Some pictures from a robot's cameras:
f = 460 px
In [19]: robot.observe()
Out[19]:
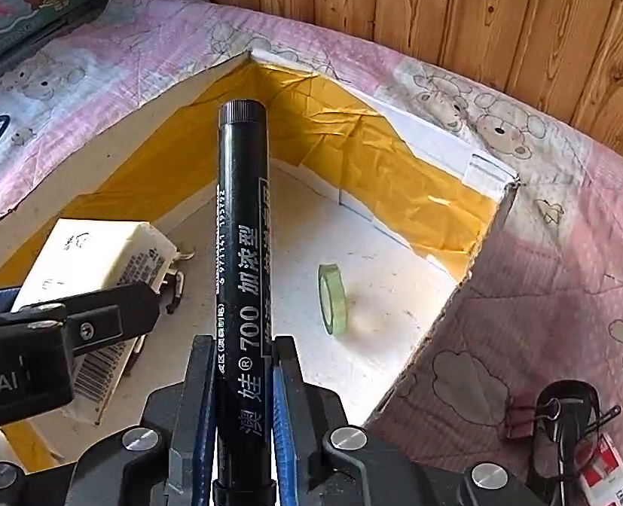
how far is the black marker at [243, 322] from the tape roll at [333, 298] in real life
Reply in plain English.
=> The distance from the tape roll at [333, 298] to the black marker at [243, 322] is 18.7cm.
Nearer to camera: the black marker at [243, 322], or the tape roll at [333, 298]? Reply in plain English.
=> Between the black marker at [243, 322] and the tape roll at [333, 298], the one that comes first in depth is the black marker.
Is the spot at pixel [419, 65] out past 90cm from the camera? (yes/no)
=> no
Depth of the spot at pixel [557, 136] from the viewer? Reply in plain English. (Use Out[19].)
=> The spot at pixel [557, 136] appears at a camera distance of 45.5cm.
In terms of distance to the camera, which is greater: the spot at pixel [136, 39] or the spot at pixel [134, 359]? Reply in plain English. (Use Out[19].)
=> Of the spot at pixel [136, 39] and the spot at pixel [134, 359], the one sitting further away is the spot at pixel [136, 39].
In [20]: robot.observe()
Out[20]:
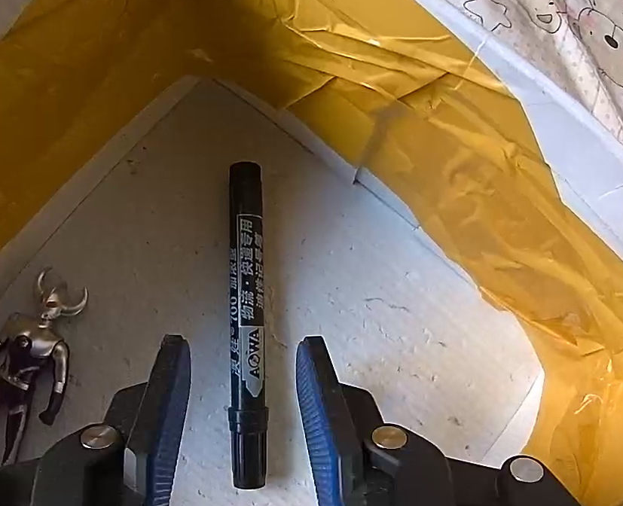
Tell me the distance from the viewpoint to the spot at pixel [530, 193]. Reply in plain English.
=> Seen from the camera, the spot at pixel [530, 193] lies at a depth of 11.9cm.
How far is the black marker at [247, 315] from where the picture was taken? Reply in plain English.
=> The black marker at [247, 315] lies at roughly 17.7cm from the camera.
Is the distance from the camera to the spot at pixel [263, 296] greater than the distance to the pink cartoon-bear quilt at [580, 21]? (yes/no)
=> no
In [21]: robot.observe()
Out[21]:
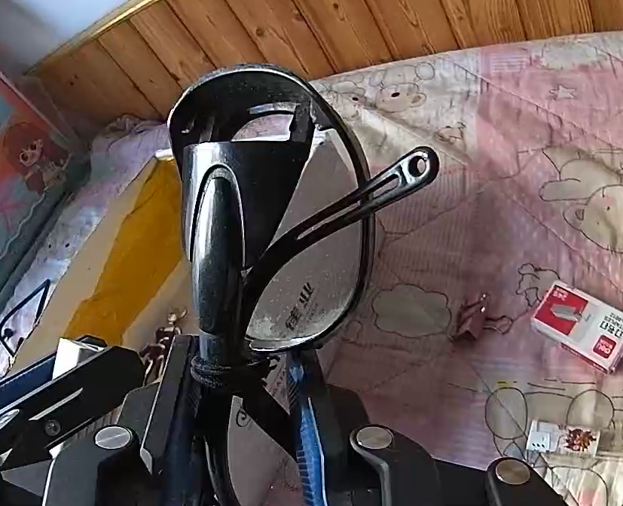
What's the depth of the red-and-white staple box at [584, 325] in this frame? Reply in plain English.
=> From the viewpoint of this photo, the red-and-white staple box at [584, 325] is 26.0cm away.
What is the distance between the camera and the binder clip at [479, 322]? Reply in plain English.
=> The image puts the binder clip at [479, 322] at a depth of 31.6cm.
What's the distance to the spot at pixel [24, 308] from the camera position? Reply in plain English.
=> The spot at pixel [24, 308] lies at roughly 64.1cm from the camera.
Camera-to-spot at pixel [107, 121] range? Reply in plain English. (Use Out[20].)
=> From where the picture was taken, the spot at pixel [107, 121] is about 17.4cm away.
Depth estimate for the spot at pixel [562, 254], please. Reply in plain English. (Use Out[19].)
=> The distance between the lens and the spot at pixel [562, 254] is 37.0cm.
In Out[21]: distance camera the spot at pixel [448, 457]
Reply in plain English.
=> The image puts the spot at pixel [448, 457] at a depth of 26.9cm.
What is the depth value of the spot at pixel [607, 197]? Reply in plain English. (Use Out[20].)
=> From the lens, the spot at pixel [607, 197] is about 9.6cm away.
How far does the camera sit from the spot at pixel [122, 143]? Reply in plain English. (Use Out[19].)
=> The distance from the camera to the spot at pixel [122, 143] comes out to 28.7cm.
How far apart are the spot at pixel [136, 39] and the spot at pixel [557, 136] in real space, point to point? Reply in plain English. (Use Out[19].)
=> The vector from the spot at pixel [136, 39] to the spot at pixel [557, 136] has a length of 55.4cm.
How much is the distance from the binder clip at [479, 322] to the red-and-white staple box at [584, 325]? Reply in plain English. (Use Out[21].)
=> The direct distance between the binder clip at [479, 322] and the red-and-white staple box at [584, 325] works out to 8.0cm.
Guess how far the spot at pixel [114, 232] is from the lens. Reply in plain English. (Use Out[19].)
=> The distance between the lens and the spot at pixel [114, 232] is 16.0cm.
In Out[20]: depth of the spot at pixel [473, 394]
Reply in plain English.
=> Looking through the camera, the spot at pixel [473, 394] is about 18.9cm away.
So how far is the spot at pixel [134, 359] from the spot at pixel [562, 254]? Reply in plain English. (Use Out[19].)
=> Going straight from the spot at pixel [134, 359] to the spot at pixel [562, 254] covers 36.2cm.
